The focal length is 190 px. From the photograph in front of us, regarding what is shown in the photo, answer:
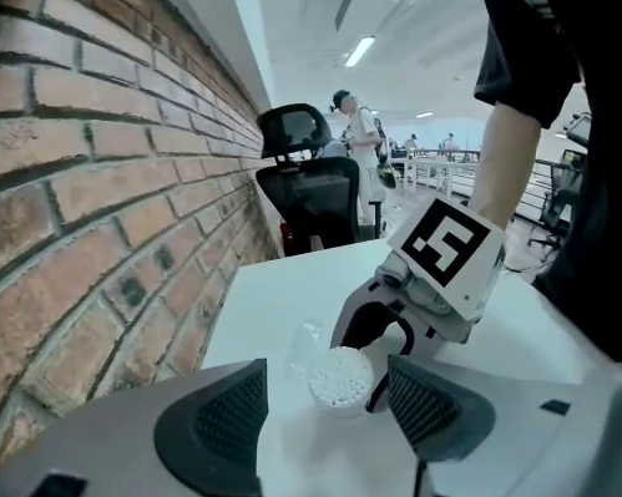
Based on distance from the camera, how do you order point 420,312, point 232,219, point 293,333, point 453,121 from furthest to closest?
point 453,121, point 232,219, point 293,333, point 420,312

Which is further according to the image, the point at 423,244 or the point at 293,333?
the point at 293,333

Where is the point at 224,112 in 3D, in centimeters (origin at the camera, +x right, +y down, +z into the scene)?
(-33.5, -52.4, 62.6)

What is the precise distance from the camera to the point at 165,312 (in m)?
0.215

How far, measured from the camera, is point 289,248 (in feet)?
4.604

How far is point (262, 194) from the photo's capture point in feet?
3.579

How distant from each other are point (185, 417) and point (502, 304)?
0.418 meters

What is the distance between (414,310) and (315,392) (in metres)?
0.110

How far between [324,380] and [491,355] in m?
0.235

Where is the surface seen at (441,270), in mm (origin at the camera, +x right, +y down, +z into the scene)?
(94, 15, 116)

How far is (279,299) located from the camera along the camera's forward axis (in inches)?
14.00

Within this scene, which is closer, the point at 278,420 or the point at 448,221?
the point at 448,221

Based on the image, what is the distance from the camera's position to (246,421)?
62 mm

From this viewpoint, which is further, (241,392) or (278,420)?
(278,420)

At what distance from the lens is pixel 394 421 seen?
0.135 meters

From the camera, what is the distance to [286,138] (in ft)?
2.274

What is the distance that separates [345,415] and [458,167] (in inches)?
167.53

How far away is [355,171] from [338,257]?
418mm

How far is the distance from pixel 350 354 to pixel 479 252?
0.432ft

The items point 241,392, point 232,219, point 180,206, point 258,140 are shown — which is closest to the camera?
point 241,392

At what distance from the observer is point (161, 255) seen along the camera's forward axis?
0.781 feet

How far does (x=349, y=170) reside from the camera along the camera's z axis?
27.71 inches

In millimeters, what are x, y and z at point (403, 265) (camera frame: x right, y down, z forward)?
(76, 14, 145)
